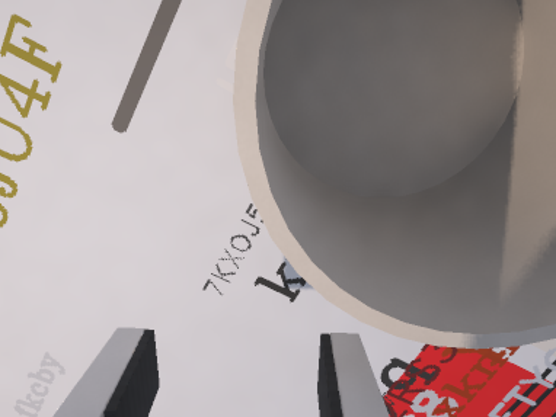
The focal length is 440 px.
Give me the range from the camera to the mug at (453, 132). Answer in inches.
5.3

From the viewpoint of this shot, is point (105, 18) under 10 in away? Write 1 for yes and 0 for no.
1

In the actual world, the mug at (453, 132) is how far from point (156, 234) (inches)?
4.0

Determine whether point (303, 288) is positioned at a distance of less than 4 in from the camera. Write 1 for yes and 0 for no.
0

